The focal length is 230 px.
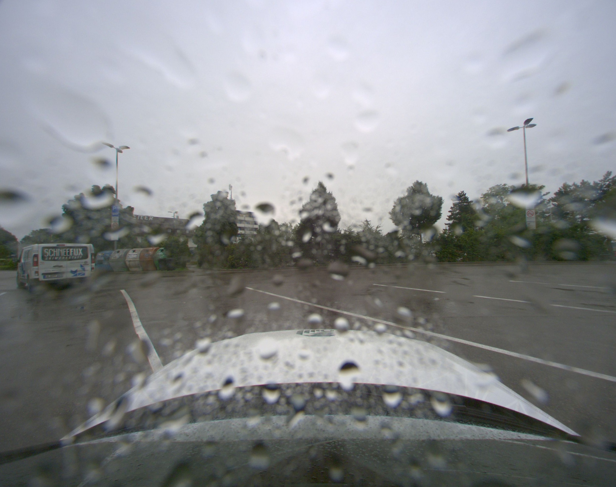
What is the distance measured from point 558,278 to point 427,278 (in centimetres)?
440

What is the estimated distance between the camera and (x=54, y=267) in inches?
371

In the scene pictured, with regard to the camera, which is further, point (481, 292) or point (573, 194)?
point (573, 194)

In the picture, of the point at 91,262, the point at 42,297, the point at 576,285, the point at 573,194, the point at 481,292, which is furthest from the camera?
the point at 573,194

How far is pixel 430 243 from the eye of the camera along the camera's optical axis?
1795cm

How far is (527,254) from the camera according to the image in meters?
16.8

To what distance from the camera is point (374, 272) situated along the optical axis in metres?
12.0

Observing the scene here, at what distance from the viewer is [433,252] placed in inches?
695

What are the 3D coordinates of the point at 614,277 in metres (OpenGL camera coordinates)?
(11.26, -1.29, -8.59)

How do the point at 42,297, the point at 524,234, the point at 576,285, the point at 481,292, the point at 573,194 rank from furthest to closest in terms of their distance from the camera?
the point at 573,194 → the point at 524,234 → the point at 42,297 → the point at 576,285 → the point at 481,292

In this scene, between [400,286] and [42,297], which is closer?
[400,286]

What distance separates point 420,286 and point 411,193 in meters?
12.1

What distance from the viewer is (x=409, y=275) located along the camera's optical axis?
10.3 m

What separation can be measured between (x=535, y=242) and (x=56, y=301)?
27.6m

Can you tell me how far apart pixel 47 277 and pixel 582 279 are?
20385 millimetres

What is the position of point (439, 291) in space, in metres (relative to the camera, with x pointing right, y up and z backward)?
(3.85, -1.47, -7.00)

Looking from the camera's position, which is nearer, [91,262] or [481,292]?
[481,292]

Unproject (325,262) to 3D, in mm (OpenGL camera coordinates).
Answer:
(1048, -1569, -17809)

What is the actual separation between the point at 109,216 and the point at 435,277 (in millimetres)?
26211

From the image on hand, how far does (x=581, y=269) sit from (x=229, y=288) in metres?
16.3

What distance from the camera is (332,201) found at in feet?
59.9

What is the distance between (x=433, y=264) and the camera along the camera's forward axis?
1525 cm

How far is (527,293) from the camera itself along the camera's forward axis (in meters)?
6.37
